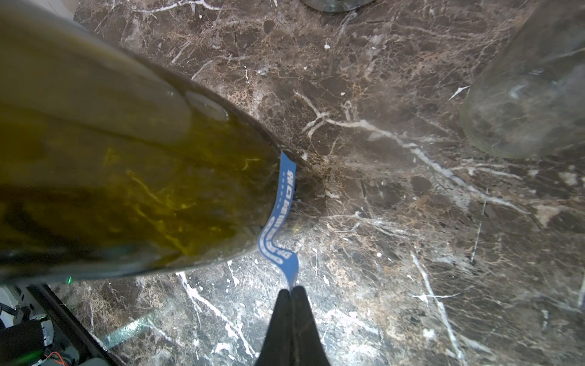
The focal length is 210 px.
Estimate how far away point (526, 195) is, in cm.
16.0
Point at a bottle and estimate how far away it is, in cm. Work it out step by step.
Position in the image: (522, 109)
Opposite edges: (522, 26), (522, 157)
Size in pixels = 157 − 26 = 131 px
Physical size ≈ 10.4 cm
Distance = focal length × physical size ÷ size in pixels = 210 × 10.4 ÷ 131 = 16.7 cm
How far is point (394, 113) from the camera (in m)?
0.198
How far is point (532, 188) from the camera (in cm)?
15.9
